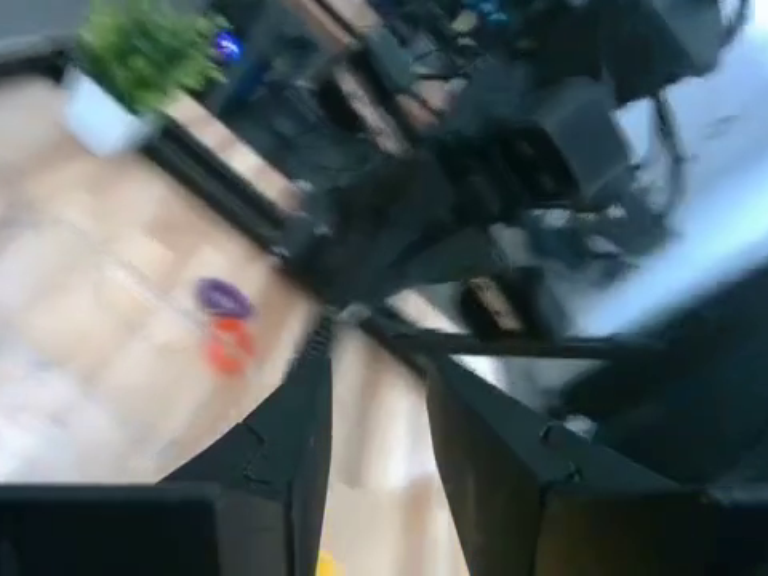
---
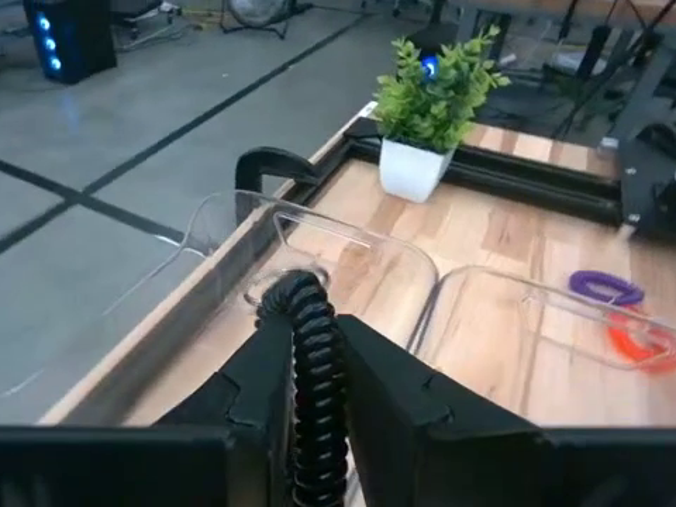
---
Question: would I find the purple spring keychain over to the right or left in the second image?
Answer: Right

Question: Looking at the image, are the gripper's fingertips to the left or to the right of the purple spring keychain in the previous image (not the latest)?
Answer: Right

